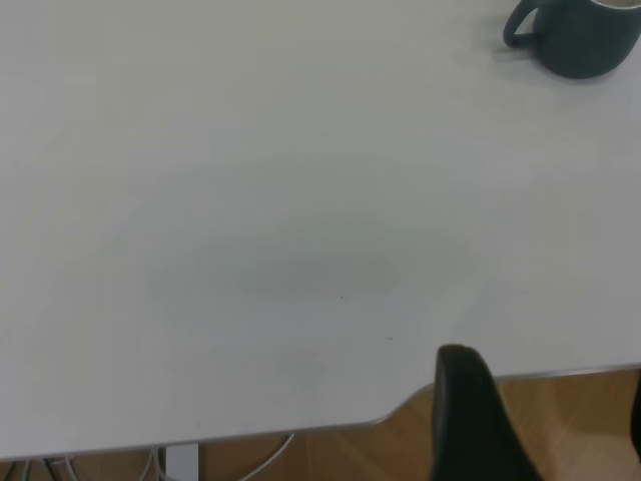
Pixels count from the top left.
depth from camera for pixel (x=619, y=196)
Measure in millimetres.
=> 530 millimetres
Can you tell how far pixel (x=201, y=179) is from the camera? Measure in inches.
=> 20.6 inches
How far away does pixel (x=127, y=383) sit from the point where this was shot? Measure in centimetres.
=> 45.0 centimetres
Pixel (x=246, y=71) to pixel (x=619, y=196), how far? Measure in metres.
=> 0.348 metres
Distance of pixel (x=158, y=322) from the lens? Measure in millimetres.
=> 469 millimetres
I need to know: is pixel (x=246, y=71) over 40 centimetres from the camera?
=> Yes
